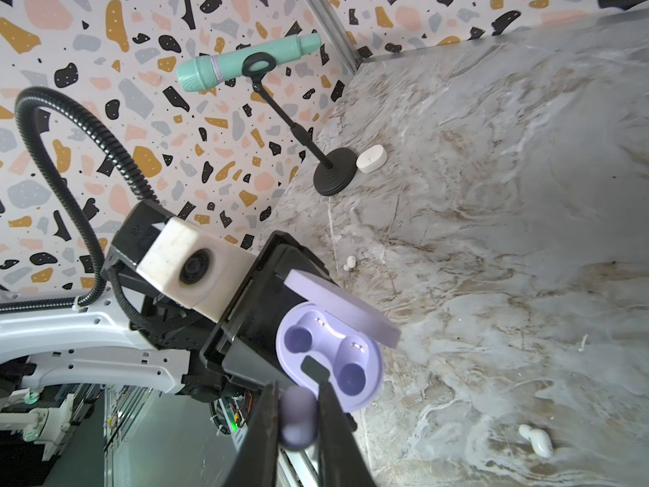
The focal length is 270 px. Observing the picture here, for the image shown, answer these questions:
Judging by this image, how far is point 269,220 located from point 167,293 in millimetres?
618

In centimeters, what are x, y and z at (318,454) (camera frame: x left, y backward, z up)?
(0.2, -7.8, -5.6)

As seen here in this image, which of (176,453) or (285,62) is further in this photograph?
(176,453)

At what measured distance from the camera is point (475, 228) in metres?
0.407

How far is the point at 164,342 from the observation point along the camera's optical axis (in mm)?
269

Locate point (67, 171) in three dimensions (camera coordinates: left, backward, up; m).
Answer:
(0.523, -0.506, 0.138)

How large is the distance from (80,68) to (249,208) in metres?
0.442

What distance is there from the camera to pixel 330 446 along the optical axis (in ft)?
0.219

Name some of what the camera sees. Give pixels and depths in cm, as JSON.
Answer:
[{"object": "lavender earbud", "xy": [296, 415], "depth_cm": 8.5}, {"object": "white case", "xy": [370, 159], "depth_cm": 55.2}]

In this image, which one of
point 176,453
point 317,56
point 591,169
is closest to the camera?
point 591,169

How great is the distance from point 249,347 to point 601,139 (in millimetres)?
468

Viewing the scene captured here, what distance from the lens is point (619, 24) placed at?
40.9 cm

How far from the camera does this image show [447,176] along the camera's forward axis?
18.42 inches

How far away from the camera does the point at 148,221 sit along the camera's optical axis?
126 millimetres

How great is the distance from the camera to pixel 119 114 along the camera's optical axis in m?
0.528

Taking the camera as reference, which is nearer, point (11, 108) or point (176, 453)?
point (11, 108)

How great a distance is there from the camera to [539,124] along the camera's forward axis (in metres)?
0.414

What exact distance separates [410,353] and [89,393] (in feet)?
4.130
